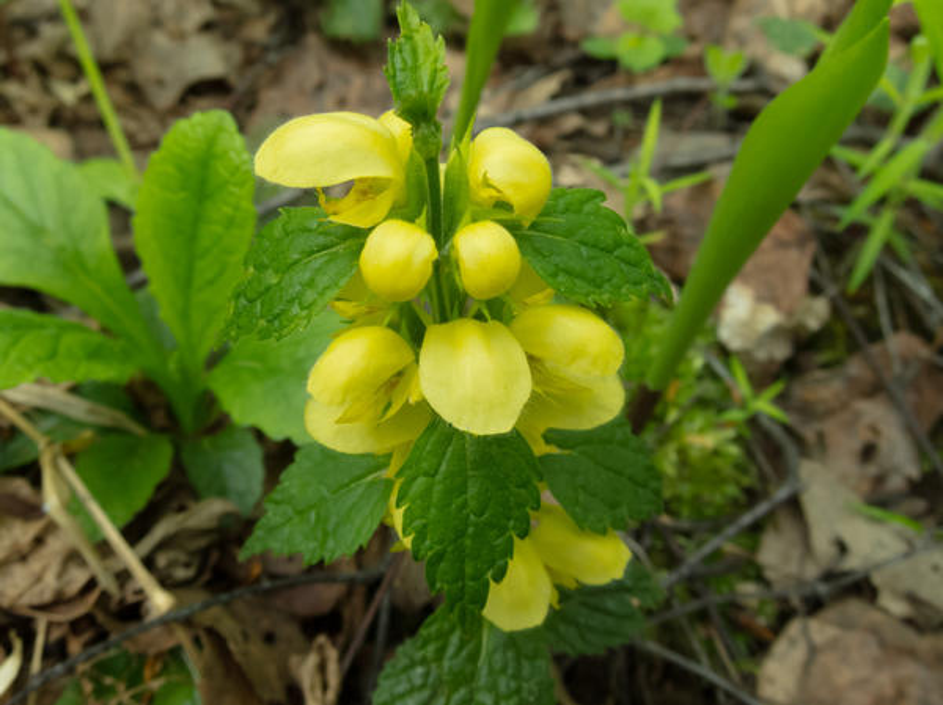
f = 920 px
(1) What depth does the camera see the yellow flower near <341, 162> at?
(a) 8.1 in (b) 4.3 in
Solution: (b) 4.3 in
(2) Which one is more in the foreground, the small green plant near <642, 175> or the flower cluster near <453, 324>?
(a) the small green plant (b) the flower cluster
Solution: (b) the flower cluster
(3) Report the depth value at the green leaf near <197, 226>.
(a) 7.1 in (b) 3.6 in (c) 1.8 in
Solution: (a) 7.1 in
